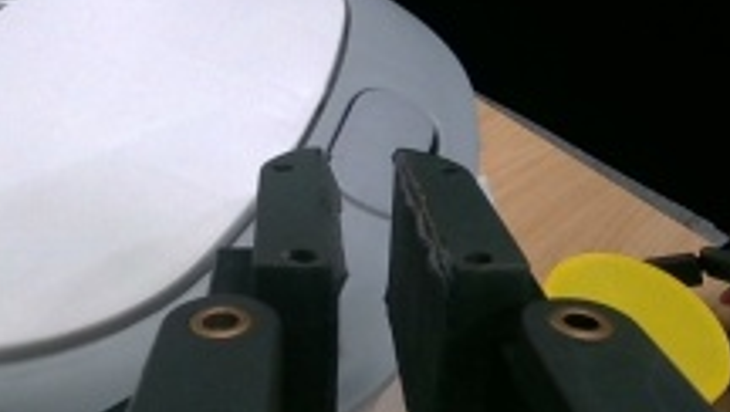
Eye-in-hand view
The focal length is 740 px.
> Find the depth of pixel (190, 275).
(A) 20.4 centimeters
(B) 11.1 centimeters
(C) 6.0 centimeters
(B) 11.1 centimeters
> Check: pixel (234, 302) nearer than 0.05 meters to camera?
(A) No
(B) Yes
(A) No
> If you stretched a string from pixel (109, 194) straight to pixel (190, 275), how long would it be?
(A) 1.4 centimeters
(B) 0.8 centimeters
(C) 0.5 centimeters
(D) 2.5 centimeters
(D) 2.5 centimeters
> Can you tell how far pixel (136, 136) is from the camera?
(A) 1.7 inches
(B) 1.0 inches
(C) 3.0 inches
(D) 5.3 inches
(D) 5.3 inches
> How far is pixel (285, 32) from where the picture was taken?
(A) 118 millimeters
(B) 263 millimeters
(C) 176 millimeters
(C) 176 millimeters
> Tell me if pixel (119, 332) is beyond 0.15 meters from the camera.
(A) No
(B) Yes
(A) No
